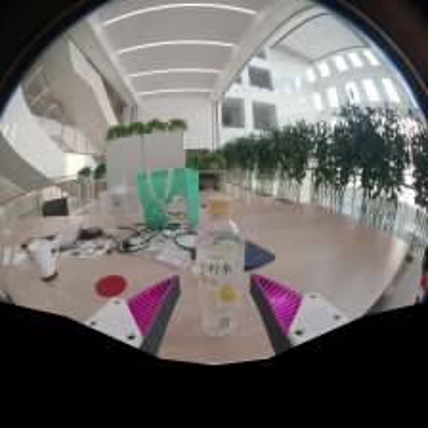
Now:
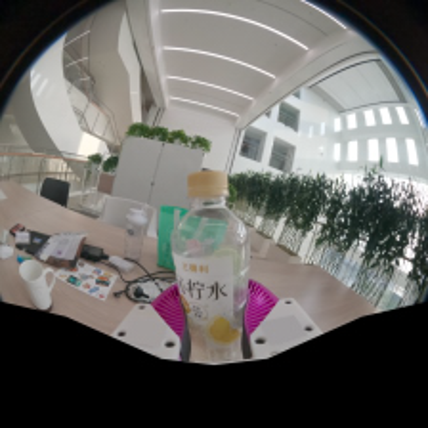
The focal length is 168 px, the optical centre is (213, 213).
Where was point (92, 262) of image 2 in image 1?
[91, 239]
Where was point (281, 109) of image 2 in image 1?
[251, 73]
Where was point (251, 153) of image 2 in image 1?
[234, 122]
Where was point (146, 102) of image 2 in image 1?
[117, 106]
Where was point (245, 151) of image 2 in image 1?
[228, 122]
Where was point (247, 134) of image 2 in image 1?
[224, 105]
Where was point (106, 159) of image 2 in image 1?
[94, 169]
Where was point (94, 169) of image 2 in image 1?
[86, 181]
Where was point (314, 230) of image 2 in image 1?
[308, 176]
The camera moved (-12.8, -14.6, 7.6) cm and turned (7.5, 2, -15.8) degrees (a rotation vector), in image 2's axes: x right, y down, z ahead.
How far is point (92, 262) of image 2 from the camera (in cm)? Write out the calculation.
In image 1: (91, 239)
Lens distortion: too large to triangulate
Depth: about 46.7 cm
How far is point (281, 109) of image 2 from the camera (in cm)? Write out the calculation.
In image 1: (251, 73)
Lens distortion: too large to triangulate
Depth: about 606.5 cm
